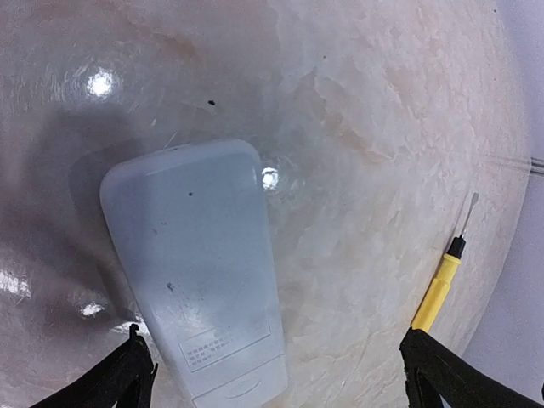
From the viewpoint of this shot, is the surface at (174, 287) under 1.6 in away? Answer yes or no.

No.

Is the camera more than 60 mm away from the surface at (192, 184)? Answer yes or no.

Yes.

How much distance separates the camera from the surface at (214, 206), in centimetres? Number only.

9.6

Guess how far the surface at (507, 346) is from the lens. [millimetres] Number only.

477

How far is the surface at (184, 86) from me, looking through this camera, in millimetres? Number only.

97

